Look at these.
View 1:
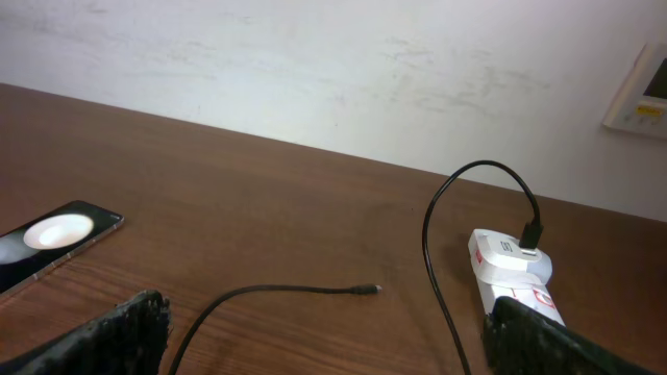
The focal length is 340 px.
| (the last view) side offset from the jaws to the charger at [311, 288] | 2 cm left |
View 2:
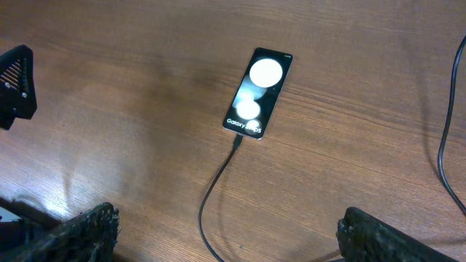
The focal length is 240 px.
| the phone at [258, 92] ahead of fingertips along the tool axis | 33 cm |
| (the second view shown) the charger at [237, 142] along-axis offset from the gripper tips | 27 cm |
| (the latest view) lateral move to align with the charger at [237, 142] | 1 cm right |
